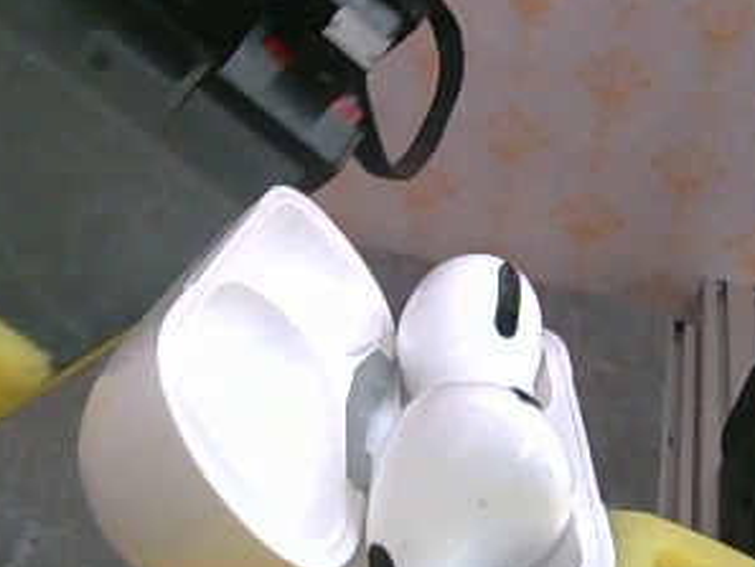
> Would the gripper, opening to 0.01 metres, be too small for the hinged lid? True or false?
true
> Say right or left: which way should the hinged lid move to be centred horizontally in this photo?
right
